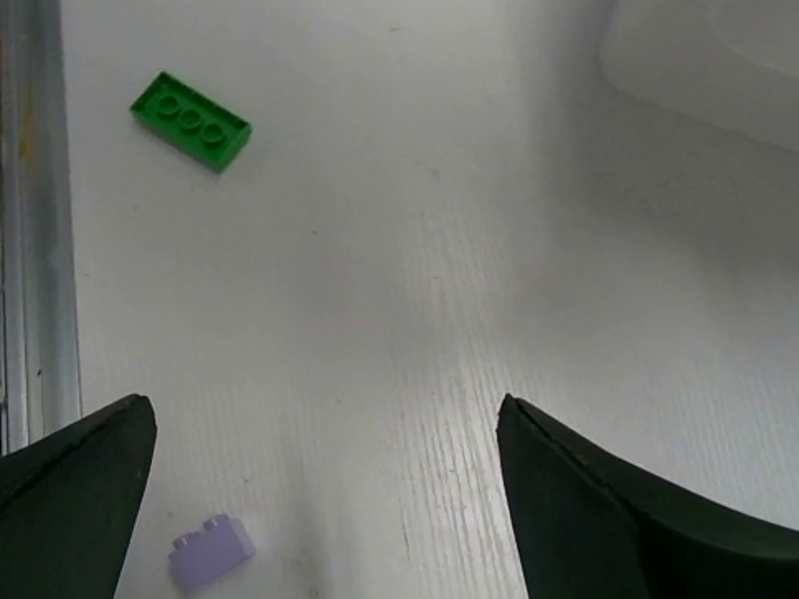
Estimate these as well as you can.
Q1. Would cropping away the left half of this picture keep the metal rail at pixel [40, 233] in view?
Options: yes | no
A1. no

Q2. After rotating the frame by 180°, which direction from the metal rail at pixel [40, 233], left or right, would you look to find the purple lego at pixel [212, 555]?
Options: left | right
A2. left

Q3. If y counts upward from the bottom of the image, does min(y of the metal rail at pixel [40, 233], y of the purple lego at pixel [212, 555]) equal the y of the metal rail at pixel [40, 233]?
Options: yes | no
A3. no

